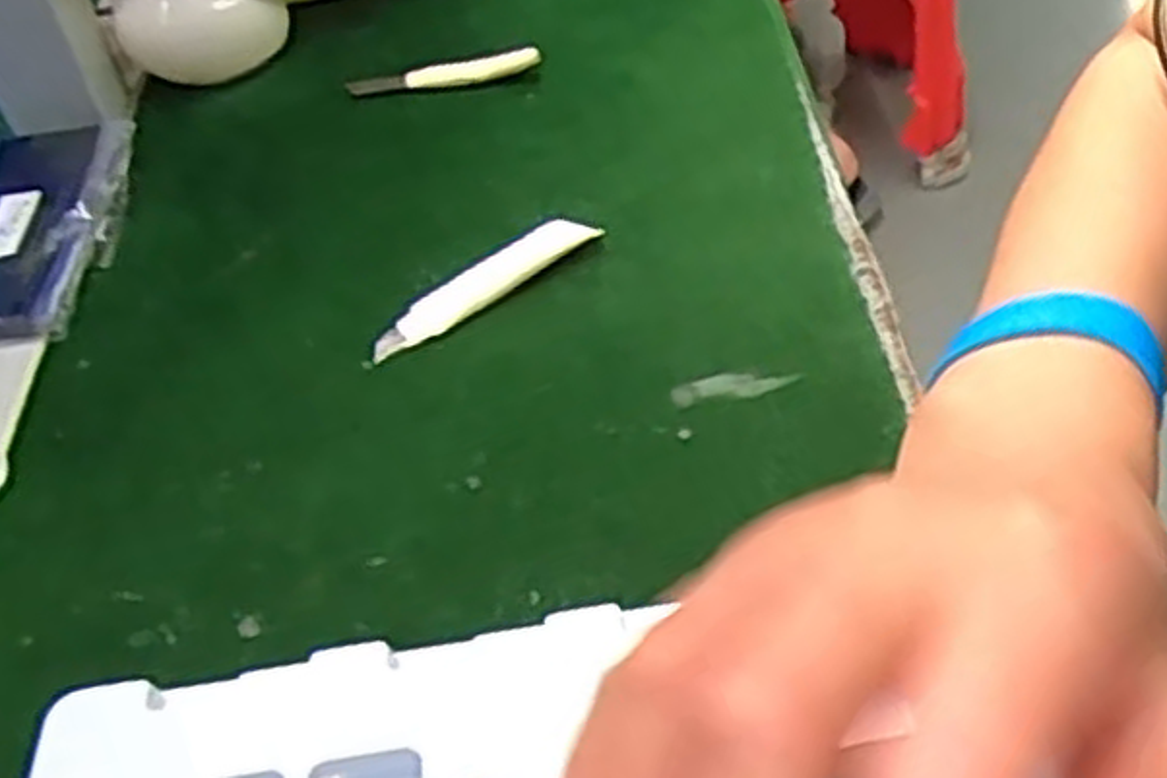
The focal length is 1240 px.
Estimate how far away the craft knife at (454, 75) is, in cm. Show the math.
Opposite edges: (349, 94), (542, 56)
Real size across the view ≈ 8.8 cm
Apparent size = √((542 - 349)² + (94 - 56)²) = 197 px
Depth = focal length · real size / apparent size = 1240 · 8.8 / 197 = 55.4 cm
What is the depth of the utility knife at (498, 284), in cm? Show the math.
Opposite edges: (371, 362), (592, 226)
Real size across the view ≈ 9.4 cm
Apparent size = √((592 - 371)² + (362 - 226)²) = 259 px
Depth = focal length · real size / apparent size = 1240 · 9.4 / 259 = 45.0 cm
